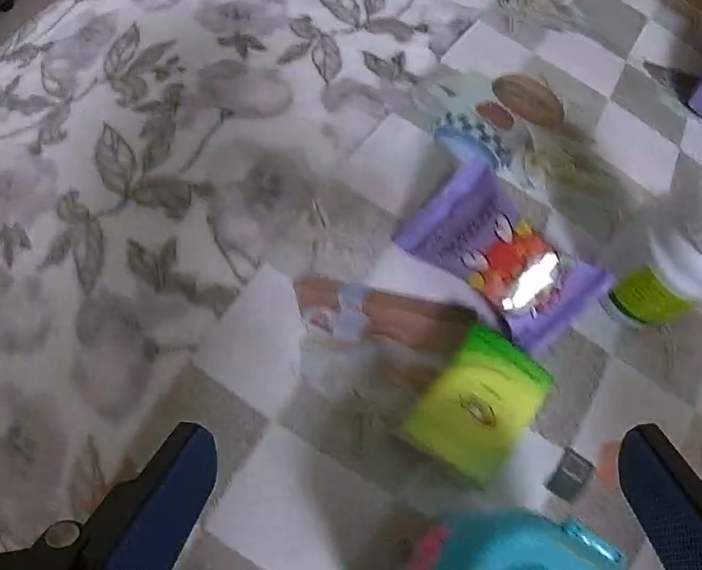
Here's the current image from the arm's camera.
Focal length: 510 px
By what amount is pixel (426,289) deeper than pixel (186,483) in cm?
roughly 16.1cm
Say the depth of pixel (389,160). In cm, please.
roughly 28.6cm
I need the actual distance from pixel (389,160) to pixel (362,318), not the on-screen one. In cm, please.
roughly 9.7cm
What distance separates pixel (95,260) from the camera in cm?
roughly 25.2cm
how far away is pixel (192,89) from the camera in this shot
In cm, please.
roughly 29.8cm
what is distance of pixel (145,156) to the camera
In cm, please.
roughly 27.7cm
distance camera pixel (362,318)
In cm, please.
roughly 25.0cm
